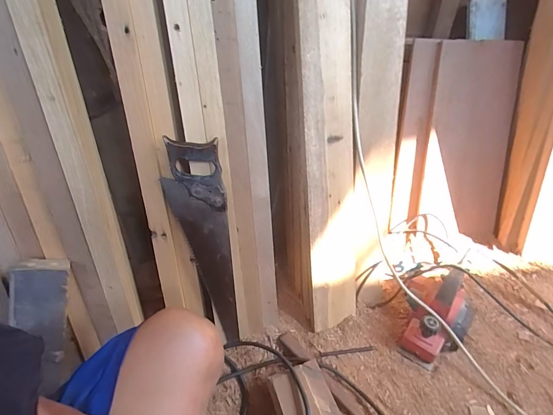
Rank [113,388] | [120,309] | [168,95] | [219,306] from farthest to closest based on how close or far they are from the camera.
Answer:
[219,306]
[120,309]
[168,95]
[113,388]

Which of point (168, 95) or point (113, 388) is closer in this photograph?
point (113, 388)

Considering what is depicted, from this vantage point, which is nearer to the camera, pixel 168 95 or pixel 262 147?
pixel 168 95

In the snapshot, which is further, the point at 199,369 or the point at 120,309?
the point at 120,309

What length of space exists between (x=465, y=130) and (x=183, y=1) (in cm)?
88.2

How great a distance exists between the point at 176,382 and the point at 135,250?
630 mm

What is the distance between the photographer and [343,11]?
0.684m

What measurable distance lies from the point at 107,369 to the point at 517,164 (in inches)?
43.39

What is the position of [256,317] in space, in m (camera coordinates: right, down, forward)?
(-0.045, 0.252, 0.786)

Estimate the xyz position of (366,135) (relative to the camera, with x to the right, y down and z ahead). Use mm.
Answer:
(198, -160, 765)

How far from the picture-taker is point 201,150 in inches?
23.42

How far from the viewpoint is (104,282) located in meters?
0.621

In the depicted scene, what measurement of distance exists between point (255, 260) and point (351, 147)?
31.7cm

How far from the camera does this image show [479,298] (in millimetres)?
924

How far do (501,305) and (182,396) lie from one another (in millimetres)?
851

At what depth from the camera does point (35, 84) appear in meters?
0.460

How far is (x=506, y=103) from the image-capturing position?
39.82 inches

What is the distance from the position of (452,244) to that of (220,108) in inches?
31.84

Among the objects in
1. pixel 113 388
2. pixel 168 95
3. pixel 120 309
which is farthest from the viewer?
pixel 120 309

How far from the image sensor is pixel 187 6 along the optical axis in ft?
1.669

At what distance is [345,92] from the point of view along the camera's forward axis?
719 mm

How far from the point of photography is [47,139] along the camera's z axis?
49.6cm

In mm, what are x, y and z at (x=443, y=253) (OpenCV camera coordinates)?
(494, 135, 1037)
